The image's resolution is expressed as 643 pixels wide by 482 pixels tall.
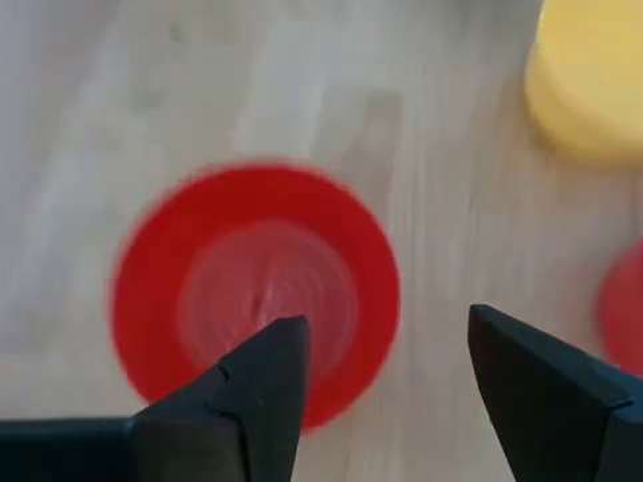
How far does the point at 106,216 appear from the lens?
23.5 cm

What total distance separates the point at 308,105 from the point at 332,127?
0.068ft

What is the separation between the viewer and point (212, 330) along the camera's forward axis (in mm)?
216

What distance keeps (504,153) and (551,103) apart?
0.035 metres

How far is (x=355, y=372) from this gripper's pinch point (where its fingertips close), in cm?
10.3

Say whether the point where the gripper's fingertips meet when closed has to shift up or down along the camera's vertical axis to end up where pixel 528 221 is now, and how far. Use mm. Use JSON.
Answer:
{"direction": "up", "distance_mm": 31}

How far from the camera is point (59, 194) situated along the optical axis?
23.8cm

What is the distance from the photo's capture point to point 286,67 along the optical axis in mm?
263

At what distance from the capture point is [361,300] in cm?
21.7

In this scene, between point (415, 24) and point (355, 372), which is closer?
point (355, 372)

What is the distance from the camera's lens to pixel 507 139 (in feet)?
0.811

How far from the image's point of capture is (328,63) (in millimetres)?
264

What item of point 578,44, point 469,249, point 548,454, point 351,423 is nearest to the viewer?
point 548,454

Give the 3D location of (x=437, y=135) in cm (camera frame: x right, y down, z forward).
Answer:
(6.7, -6.1, 24.8)

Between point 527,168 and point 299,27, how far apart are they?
0.163 m

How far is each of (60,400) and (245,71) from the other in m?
0.200

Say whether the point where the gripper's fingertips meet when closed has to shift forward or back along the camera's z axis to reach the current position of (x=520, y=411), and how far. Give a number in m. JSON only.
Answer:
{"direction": "back", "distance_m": 0.030}

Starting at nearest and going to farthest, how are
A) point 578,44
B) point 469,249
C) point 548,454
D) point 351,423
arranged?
1. point 548,454
2. point 351,423
3. point 469,249
4. point 578,44

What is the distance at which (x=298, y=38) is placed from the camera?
0.269 meters

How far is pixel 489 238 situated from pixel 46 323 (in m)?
0.229

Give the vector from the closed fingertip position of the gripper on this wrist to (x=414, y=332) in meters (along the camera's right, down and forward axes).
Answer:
(0.031, 0.026, 0.106)

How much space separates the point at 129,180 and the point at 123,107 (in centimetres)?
4.6

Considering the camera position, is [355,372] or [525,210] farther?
[525,210]

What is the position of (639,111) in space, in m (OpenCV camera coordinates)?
(0.191, -0.078, 0.249)

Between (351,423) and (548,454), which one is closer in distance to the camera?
(548,454)

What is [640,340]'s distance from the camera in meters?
0.209

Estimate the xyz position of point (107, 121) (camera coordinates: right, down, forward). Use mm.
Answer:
(-121, -68, 252)
